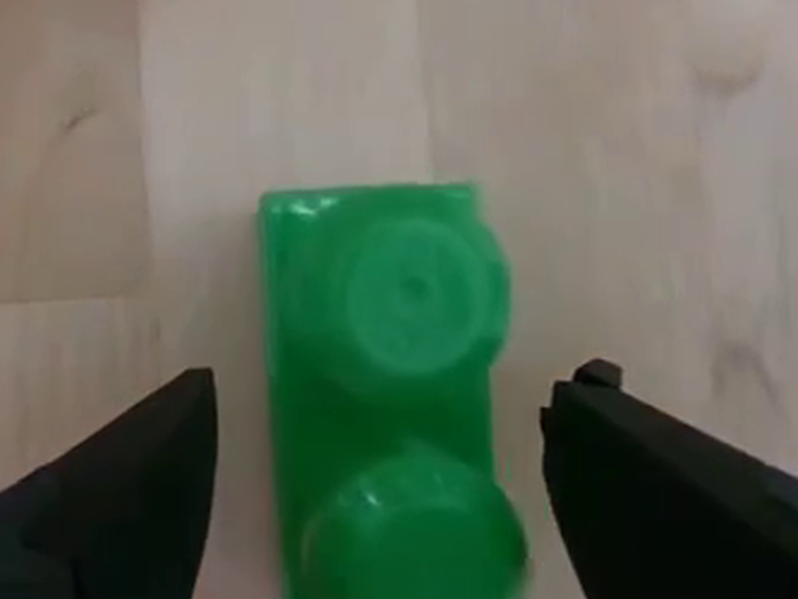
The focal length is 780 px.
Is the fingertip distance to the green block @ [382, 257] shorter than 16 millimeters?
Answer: no
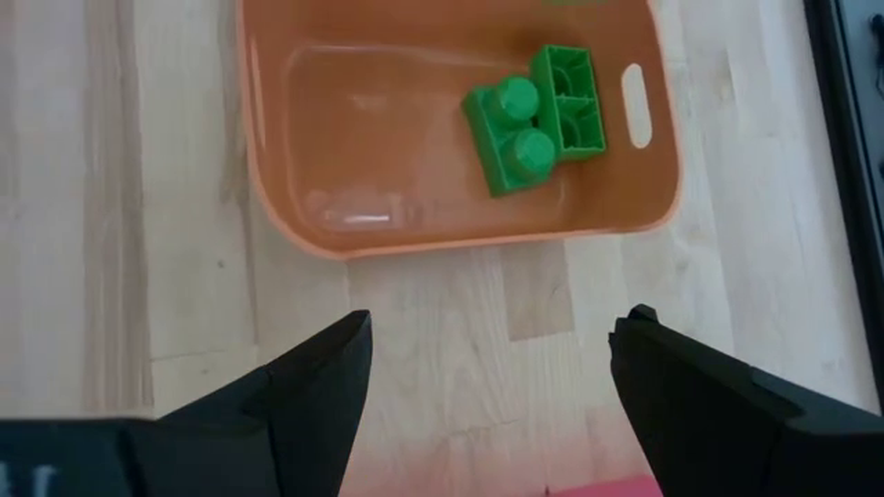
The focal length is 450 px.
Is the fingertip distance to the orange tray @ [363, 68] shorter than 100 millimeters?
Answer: no
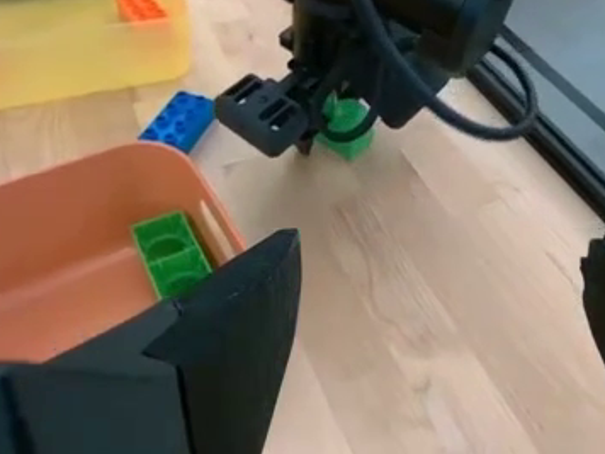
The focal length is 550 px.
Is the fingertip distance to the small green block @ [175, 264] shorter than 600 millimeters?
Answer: yes
